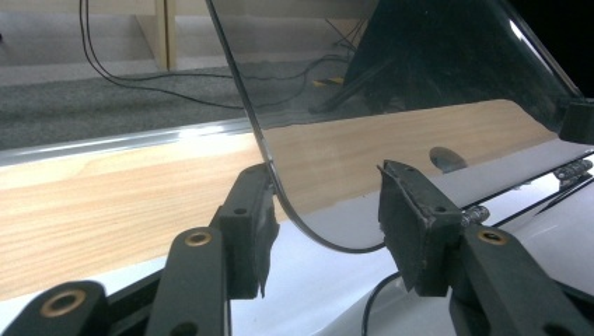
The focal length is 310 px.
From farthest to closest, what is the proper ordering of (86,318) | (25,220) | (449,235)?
(25,220) → (449,235) → (86,318)

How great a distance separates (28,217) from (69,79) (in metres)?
1.22

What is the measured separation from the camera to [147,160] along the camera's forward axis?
0.755 ft

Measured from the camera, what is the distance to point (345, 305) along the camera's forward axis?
18.0 centimetres

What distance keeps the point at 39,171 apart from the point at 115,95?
1.10 meters

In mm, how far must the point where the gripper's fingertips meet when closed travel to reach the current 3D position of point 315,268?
93

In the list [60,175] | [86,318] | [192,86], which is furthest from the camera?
[192,86]

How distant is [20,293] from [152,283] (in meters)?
0.14

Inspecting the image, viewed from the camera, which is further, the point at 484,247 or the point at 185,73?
the point at 185,73

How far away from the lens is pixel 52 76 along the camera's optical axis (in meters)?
1.11

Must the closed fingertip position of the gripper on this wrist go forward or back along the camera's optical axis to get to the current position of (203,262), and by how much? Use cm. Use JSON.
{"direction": "back", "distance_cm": 5.0}

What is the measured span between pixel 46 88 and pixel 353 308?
1.33 metres

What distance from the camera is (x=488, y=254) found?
0.06 metres

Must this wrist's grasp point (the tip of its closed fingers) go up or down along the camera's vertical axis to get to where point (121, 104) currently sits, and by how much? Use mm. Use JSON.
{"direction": "up", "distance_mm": 245}

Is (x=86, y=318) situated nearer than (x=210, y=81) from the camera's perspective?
Yes

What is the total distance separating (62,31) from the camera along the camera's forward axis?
125.6 cm

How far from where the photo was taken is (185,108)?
1191mm

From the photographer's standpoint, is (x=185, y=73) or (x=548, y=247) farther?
(x=185, y=73)

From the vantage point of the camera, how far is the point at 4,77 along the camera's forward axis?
1051 mm

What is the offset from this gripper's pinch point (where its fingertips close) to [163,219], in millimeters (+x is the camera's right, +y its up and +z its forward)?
(-97, -26, 84)

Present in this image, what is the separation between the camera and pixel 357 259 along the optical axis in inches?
7.90

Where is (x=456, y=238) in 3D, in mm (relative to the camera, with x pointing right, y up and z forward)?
(38, -17, 73)

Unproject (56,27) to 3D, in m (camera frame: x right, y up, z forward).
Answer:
(-1.006, 0.591, 1.261)

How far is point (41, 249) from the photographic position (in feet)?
0.56

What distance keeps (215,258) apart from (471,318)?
0.185 feet

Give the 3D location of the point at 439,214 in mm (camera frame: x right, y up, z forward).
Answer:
(34, -11, 73)

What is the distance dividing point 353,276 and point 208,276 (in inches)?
5.94
